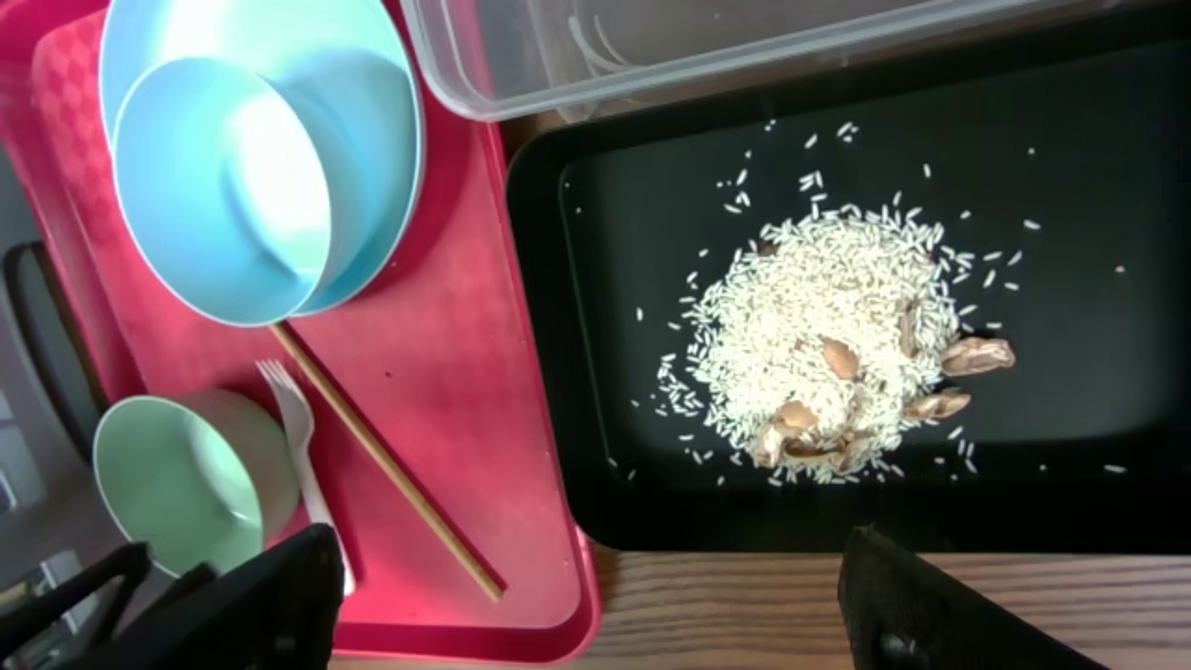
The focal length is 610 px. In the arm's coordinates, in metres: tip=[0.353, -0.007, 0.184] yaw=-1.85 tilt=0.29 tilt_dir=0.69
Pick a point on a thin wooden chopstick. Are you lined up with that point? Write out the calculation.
Thin wooden chopstick: at (374, 447)
Going straight down, the gripper lands at: (692, 303)
Gap right in the image ≈ -0.174 m
Gap up in the image ≈ -0.095 m
Image right, in the arm's axes = (cos(yaw), sin(yaw)) = (cos(-1.85), sin(-1.85)) = (-0.276, -0.961)
Image up, in the arm's axes = (-sin(yaw), cos(yaw)) = (0.961, -0.276)
Move = gap right × image right + gap up × image up = -0.174 × (-0.276, -0.961) + (-0.095) × (0.961, -0.276) = (-0.043, 0.193) m
Target = tip + move = (0.353, -0.007) + (-0.043, 0.193) = (0.310, 0.186) m
Distance to move = √((-0.043)² + 0.193²) = 0.198 m
Lined up (within 0.02 m)? 0.198 ≥ 0.02, so no
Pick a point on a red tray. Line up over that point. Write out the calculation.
Red tray: at (423, 347)
Going straight down, the gripper lands at: (692, 303)
Gap right in the image ≈ -0.138 m
Gap up in the image ≈ -0.032 m
Image right, in the arm's axes = (cos(yaw), sin(yaw)) = (cos(-1.85), sin(-1.85)) = (-0.276, -0.961)
Image up, in the arm's axes = (-sin(yaw), cos(yaw)) = (0.961, -0.276)
Move = gap right × image right + gap up × image up = -0.138 × (-0.276, -0.961) + (-0.032) × (0.961, -0.276) = (0.007, 0.141) m
Target = tip + move = (0.353, -0.007) + (0.007, 0.141) = (0.360, 0.134) m
Distance to move = √(0.007² + 0.141²) = 0.141 m
Lined up already (within 0.02 m)? 0.141 ≥ 0.02, so no
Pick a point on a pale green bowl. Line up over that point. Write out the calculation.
Pale green bowl: at (196, 481)
Going straight down, the gripper lands at: (692, 303)
Gap right in the image ≈ -0.311 m
Gap up in the image ≈ -0.137 m
Image right, in the arm's axes = (cos(yaw), sin(yaw)) = (cos(-1.85), sin(-1.85)) = (-0.276, -0.961)
Image up, in the arm's axes = (-sin(yaw), cos(yaw)) = (0.961, -0.276)
Move = gap right × image right + gap up × image up = -0.311 × (-0.276, -0.961) + (-0.137) × (0.961, -0.276) = (-0.046, 0.337) m
Target = tip + move = (0.353, -0.007) + (-0.046, 0.337) = (0.307, 0.330) m
Distance to move = √((-0.046)² + 0.337²) = 0.340 m
Lined up already (within 0.02 m)? 0.340 ≥ 0.02, so no
